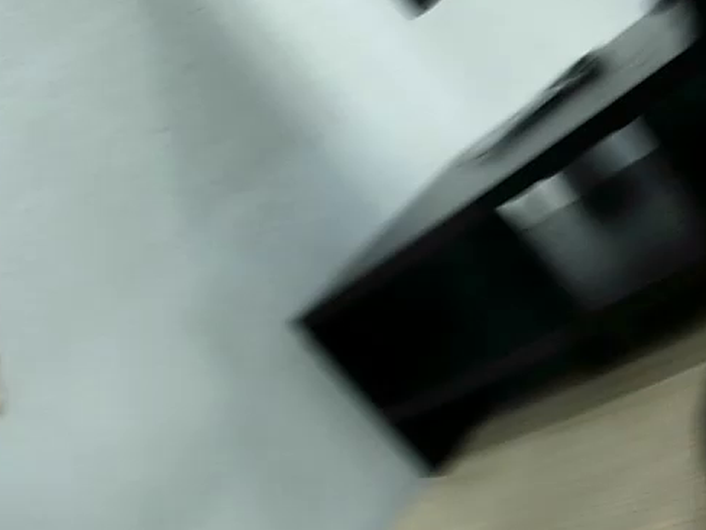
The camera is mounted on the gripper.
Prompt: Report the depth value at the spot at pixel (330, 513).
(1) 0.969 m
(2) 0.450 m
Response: 2

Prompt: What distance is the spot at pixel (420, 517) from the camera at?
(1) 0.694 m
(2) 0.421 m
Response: 2

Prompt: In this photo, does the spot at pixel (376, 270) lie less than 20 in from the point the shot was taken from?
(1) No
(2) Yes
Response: 2

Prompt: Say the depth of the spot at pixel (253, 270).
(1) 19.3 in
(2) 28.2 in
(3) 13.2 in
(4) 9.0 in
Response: 1

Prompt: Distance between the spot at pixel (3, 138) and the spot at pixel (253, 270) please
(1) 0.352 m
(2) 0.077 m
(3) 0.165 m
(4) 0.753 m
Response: 3

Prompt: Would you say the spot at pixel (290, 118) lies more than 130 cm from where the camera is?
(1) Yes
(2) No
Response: 2

